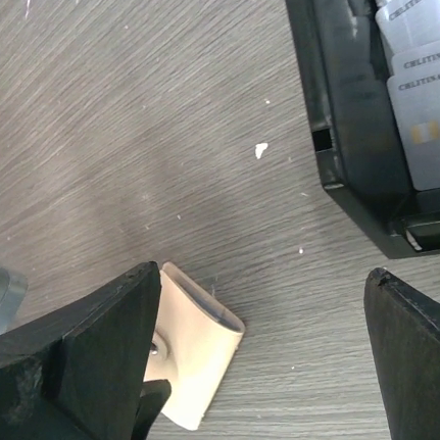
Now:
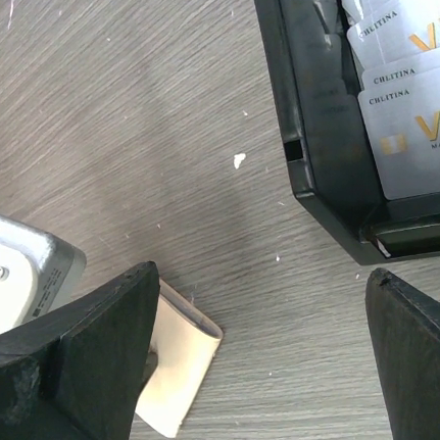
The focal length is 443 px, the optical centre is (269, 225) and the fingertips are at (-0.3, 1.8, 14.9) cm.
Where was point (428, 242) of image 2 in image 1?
out of view
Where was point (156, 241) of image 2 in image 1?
[176, 232]
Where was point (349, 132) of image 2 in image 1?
[378, 119]
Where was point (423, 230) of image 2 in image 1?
out of view
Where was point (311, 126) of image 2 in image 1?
[341, 113]
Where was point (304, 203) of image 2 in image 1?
[333, 194]
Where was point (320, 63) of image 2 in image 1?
[347, 48]
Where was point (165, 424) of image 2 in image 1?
[184, 417]
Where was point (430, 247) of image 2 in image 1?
out of view
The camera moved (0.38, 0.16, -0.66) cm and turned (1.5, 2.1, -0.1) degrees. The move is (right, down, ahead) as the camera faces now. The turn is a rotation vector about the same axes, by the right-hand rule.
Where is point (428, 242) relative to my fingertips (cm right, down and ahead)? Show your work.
In image 1: out of view, so can't triangulate
Depth by eye ~ 17.9 cm
Right of the camera = (x - centre x) * depth / focal length = (428 - 269) * 17.9 / 443 = 6.4 cm
Down from the camera = (y - centre y) * depth / focal length = (242 - 225) * 17.9 / 443 = 0.7 cm
From the fingertips = (right, down, depth) - fingertips = (6.4, 0.7, 17.9) - (-0.3, 1.8, 14.9) = (6.7, -1.1, 3.0) cm
Between the fingers? no
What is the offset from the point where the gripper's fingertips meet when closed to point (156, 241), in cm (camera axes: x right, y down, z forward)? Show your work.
In image 1: (176, 232)
Lens distortion: small
Corrected for the turn = (176, 232) rotated by (-1.5, -2.1, 0.1) degrees = (159, 244)
Disparity in x = 159 - 156 = 3 px, too small to triangulate
Depth by eye ~ 31.1 cm
Right of the camera = (x - centre x) * depth / focal length = (156 - 269) * 31.1 / 443 = -7.9 cm
Down from the camera = (y - centre y) * depth / focal length = (241 - 225) * 31.1 / 443 = 1.1 cm
From the fingertips = (right, down, depth) - fingertips = (-7.9, 1.1, 31.1) - (-0.3, 1.8, 14.9) = (-7.6, -0.7, 16.2) cm
Between the fingers? no
